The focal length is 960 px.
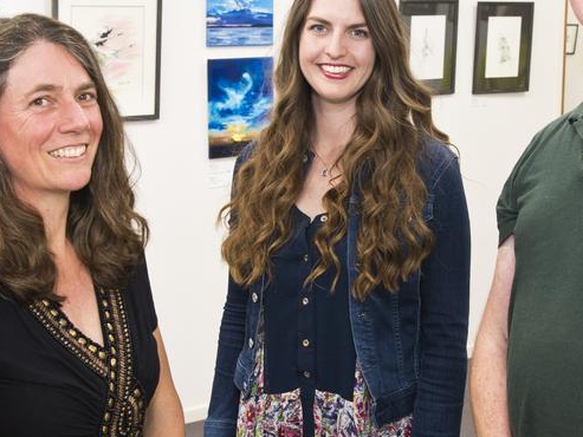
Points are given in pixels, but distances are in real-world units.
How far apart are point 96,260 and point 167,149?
2.91 m

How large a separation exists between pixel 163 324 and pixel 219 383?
2.49 metres

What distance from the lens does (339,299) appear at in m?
2.09

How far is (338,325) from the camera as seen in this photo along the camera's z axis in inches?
82.1

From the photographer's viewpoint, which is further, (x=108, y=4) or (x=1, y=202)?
(x=108, y=4)

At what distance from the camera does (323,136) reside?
224 cm

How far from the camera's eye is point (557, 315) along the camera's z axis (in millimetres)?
1767

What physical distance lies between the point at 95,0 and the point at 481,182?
271 centimetres

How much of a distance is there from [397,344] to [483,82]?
153 inches

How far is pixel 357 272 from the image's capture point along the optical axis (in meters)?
2.06

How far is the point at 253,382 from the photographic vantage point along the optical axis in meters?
2.19

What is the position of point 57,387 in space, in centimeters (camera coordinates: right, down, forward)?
(-39, 28, 159)

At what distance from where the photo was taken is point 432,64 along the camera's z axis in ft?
17.9

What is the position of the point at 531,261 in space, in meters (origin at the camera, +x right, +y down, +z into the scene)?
(0.46, 0.08, 1.85)

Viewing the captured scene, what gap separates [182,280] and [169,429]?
9.55ft

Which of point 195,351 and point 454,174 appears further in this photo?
point 195,351

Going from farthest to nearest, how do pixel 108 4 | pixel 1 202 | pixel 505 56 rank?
pixel 505 56
pixel 108 4
pixel 1 202

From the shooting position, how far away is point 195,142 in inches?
186

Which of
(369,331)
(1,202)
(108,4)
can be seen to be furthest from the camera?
(108,4)

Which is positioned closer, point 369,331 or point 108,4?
point 369,331

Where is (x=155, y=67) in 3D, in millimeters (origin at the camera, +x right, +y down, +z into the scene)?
(-643, -713, 4482)

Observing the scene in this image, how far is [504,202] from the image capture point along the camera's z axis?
2022 mm

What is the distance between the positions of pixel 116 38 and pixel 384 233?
267 centimetres
